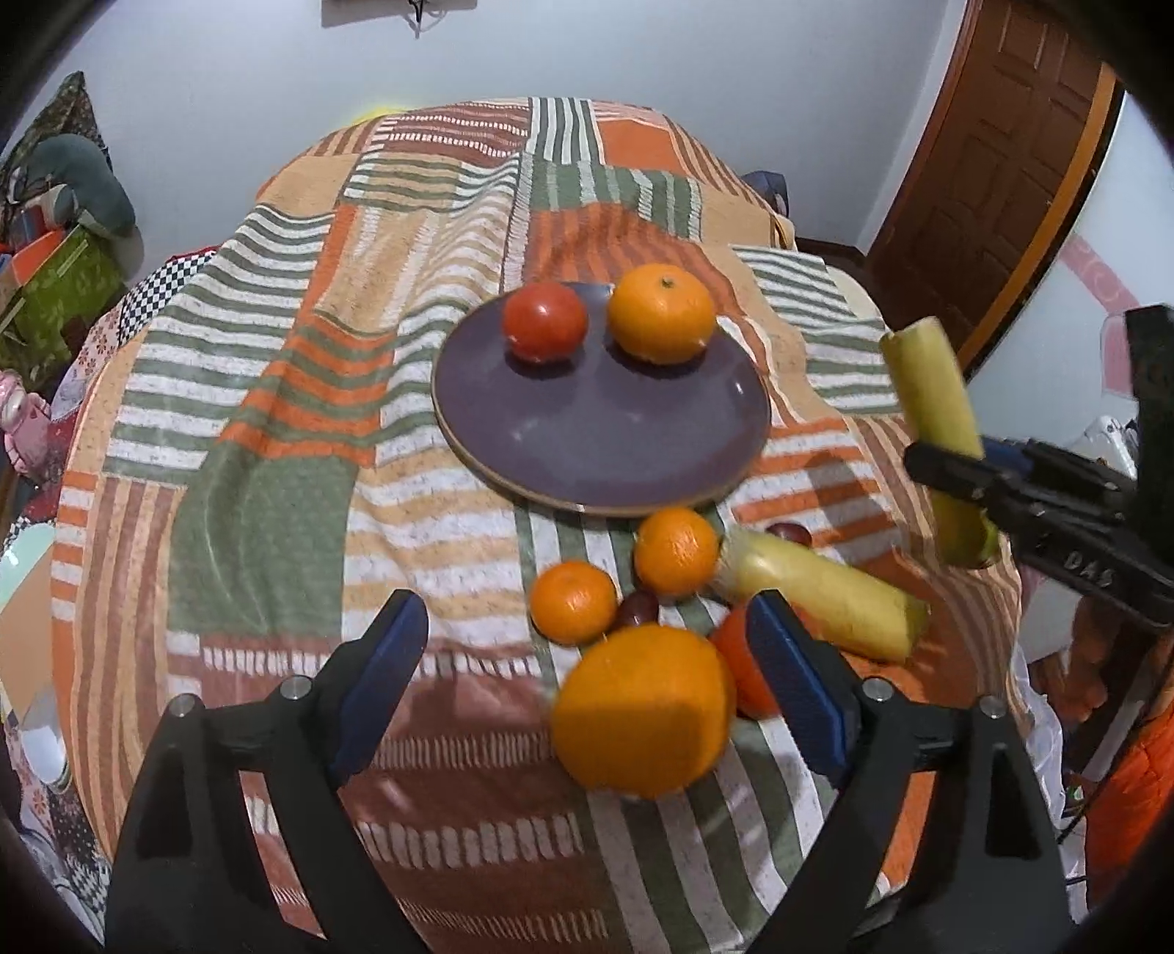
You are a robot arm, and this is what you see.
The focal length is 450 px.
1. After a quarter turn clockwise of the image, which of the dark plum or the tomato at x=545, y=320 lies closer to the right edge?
The tomato.
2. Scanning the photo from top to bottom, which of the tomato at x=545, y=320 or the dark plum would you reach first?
The tomato.
